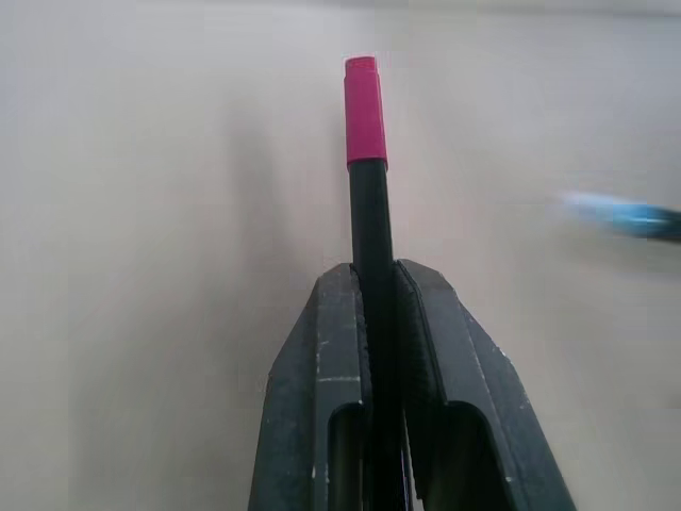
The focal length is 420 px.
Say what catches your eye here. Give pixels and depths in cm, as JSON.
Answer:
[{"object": "pink-capped pen", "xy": [366, 116], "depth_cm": 10.2}]

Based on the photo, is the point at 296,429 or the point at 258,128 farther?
the point at 258,128

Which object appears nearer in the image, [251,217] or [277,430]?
[277,430]

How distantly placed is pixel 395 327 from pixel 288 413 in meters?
0.030

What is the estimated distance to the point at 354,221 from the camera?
94 mm

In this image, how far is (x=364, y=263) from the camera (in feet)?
0.290

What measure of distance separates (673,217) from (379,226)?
125 millimetres

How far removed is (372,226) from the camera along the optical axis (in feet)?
0.301

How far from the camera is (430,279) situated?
0.080m

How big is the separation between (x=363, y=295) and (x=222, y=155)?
0.086 meters

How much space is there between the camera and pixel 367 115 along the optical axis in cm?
10.2

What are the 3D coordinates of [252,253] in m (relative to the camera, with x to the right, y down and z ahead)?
(-0.027, -0.001, 0.127)

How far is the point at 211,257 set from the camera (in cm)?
12.5

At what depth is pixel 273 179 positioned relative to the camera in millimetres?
142

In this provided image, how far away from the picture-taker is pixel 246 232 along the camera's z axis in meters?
0.131

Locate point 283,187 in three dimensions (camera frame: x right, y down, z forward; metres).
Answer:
(-0.019, -0.023, 0.141)
